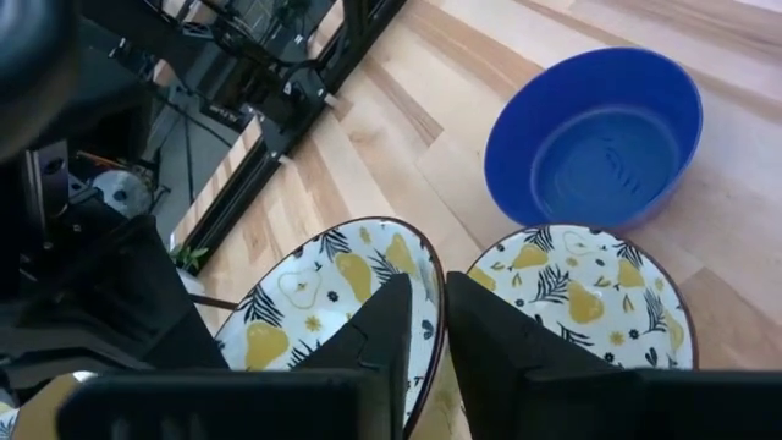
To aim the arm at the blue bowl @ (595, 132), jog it 5.1 in right and 0.9 in up.
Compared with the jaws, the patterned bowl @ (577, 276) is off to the right.
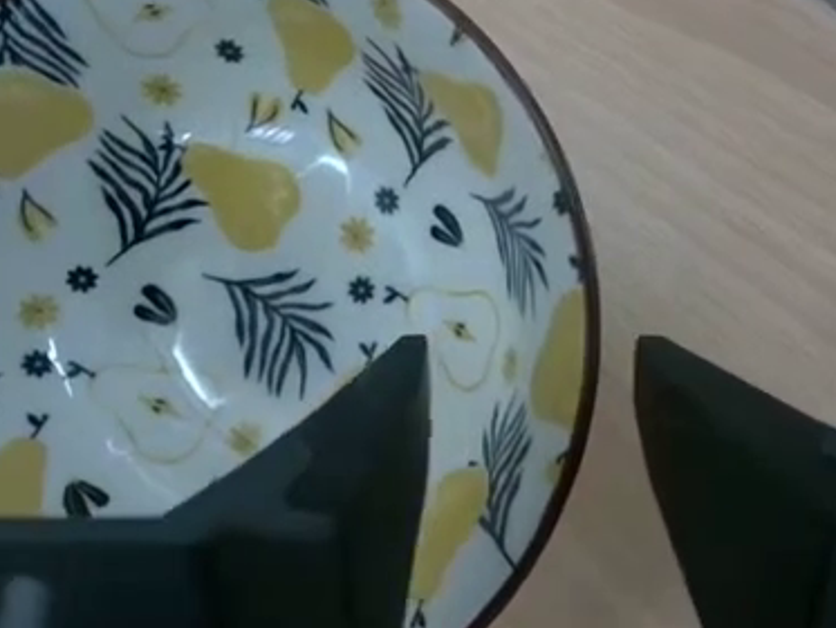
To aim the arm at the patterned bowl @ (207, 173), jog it 2.4 in left and 0.6 in up.
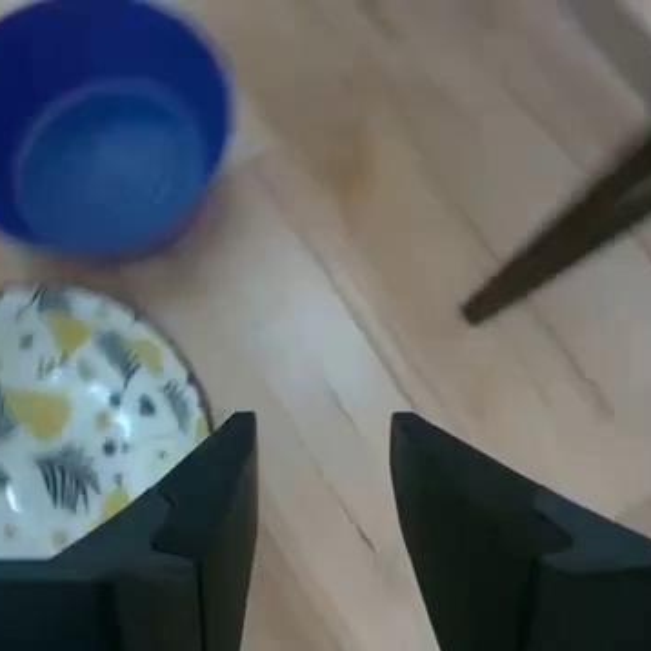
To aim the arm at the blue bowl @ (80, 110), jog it 3.8 in left and 2.2 in up.
